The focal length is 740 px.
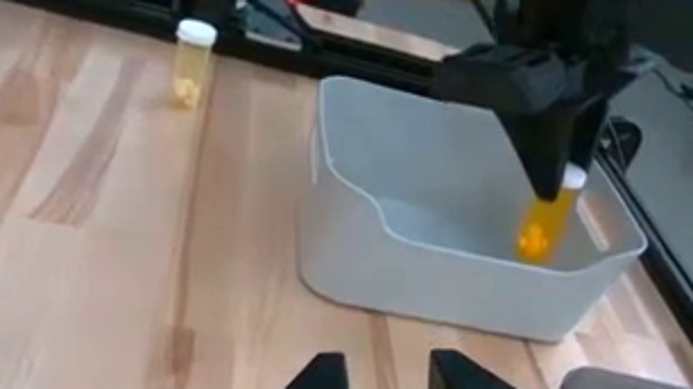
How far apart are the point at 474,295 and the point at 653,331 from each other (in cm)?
16.0

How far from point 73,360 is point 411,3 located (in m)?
3.35

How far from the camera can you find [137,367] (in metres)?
0.34

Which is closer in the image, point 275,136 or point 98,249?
point 98,249

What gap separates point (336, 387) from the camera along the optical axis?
0.298 ft

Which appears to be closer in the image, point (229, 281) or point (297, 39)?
point (229, 281)

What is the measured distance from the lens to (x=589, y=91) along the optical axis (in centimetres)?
38.3

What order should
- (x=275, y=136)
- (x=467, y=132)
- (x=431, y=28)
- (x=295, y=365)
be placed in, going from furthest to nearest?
(x=431, y=28)
(x=275, y=136)
(x=467, y=132)
(x=295, y=365)

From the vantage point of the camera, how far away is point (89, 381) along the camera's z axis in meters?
0.32

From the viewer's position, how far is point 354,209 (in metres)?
0.38

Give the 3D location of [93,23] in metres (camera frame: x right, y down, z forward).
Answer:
(-0.211, -0.142, 0.627)

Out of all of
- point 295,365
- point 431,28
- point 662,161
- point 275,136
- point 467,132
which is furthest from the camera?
point 431,28

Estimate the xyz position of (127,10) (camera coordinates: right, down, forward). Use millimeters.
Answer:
(-182, -153, 626)

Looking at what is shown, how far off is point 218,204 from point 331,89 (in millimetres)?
101

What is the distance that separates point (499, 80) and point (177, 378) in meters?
0.20

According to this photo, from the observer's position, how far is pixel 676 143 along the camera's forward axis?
331.7 centimetres

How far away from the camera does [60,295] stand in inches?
14.17

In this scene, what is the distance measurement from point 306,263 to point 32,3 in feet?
1.19

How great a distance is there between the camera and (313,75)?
0.67m

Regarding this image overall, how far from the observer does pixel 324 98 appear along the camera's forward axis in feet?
1.48

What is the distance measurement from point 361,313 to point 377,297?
0.045 ft

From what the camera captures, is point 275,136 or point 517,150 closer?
point 517,150

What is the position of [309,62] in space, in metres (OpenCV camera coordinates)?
(-0.033, -0.115, 0.662)
